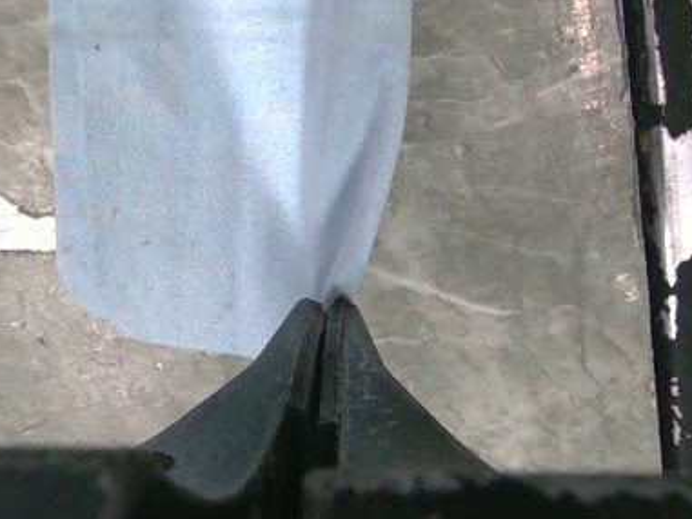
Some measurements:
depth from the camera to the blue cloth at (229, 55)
0.143 metres
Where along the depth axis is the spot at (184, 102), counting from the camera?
0.146 metres
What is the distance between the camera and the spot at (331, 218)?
0.156 metres
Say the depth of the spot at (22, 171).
0.152 metres
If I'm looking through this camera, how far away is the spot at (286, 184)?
0.153 metres
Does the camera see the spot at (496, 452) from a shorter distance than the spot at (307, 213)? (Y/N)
N
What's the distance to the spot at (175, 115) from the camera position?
0.147 metres
